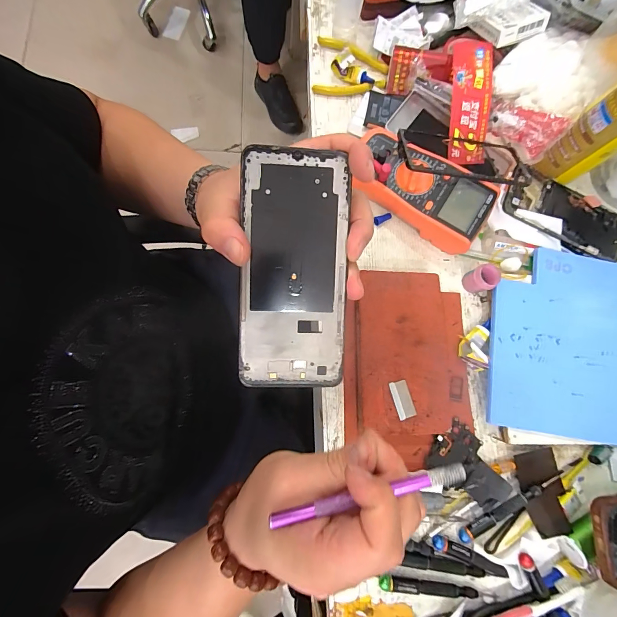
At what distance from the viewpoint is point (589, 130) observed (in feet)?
1.264

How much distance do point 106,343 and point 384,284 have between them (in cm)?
28.1

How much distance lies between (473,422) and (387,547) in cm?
27.6

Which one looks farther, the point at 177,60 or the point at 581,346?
the point at 177,60

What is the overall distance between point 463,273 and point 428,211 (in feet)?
0.320

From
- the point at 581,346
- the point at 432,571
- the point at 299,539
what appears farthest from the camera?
the point at 581,346

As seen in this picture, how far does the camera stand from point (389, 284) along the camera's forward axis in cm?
38.1

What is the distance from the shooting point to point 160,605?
258 millimetres

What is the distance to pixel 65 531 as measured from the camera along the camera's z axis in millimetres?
319

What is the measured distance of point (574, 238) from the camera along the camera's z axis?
1.410 ft

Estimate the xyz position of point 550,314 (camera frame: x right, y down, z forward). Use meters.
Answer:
(0.292, 0.008, 0.401)

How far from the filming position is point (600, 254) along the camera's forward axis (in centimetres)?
42.7

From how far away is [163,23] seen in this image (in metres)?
1.376

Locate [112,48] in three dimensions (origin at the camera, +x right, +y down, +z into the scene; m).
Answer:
(-0.816, -1.084, 1.373)

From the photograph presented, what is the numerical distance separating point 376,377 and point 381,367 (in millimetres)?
12

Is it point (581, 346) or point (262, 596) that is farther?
point (262, 596)

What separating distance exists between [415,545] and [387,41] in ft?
2.055

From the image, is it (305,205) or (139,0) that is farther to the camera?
(139,0)

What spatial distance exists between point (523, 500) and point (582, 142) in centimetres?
41.9

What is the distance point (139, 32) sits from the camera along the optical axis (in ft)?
4.451

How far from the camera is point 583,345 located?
39.7 centimetres

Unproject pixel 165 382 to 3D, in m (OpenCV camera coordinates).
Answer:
(-0.137, 0.071, 0.316)

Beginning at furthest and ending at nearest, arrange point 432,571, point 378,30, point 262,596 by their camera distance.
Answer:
point 262,596
point 378,30
point 432,571
